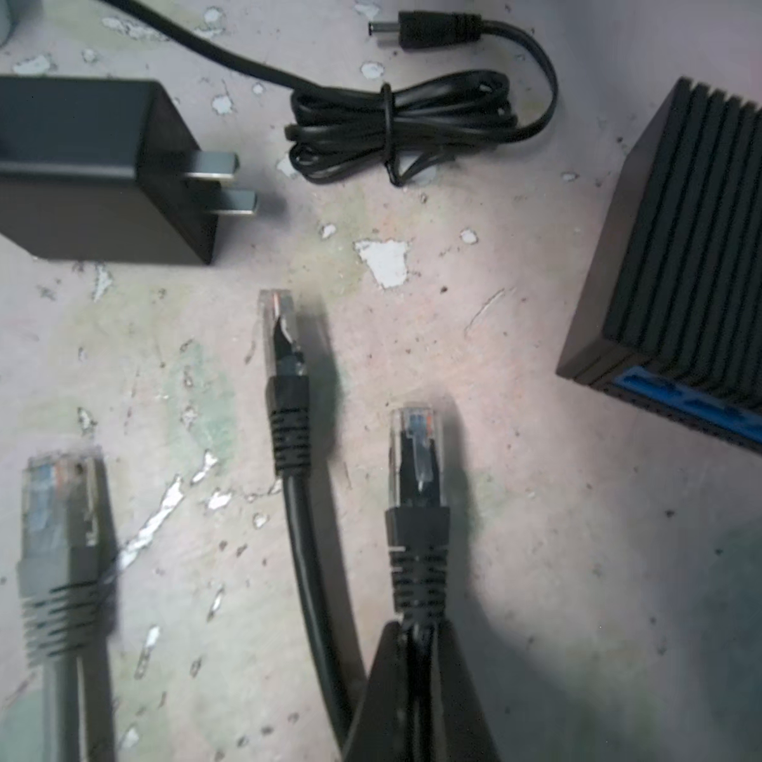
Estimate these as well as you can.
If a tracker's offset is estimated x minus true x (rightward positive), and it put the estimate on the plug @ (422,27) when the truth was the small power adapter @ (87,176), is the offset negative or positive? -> positive
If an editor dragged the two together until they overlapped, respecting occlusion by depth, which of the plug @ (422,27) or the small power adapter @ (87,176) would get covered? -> the plug
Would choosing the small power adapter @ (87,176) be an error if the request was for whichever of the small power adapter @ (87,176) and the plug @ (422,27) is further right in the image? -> yes
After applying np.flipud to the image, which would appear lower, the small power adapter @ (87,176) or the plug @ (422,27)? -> the plug
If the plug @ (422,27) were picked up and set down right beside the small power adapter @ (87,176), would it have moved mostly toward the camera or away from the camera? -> toward the camera
